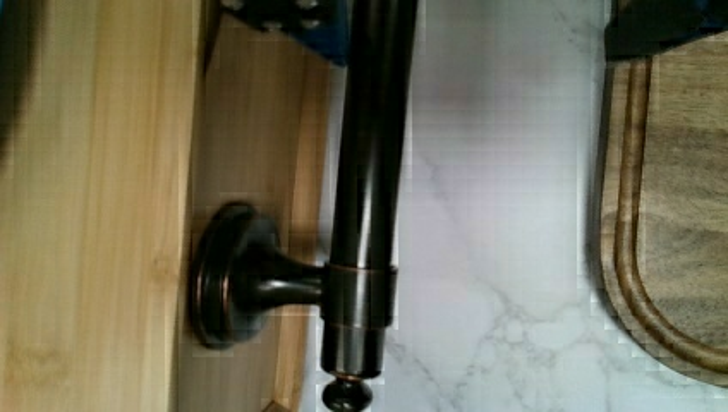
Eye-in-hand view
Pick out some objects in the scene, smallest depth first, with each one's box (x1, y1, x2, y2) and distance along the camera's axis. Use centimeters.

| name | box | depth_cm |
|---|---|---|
| dark bronze bar handle | [189, 0, 417, 410] | 16.7 |
| wooden cutting board | [601, 34, 728, 386] | 22.1 |

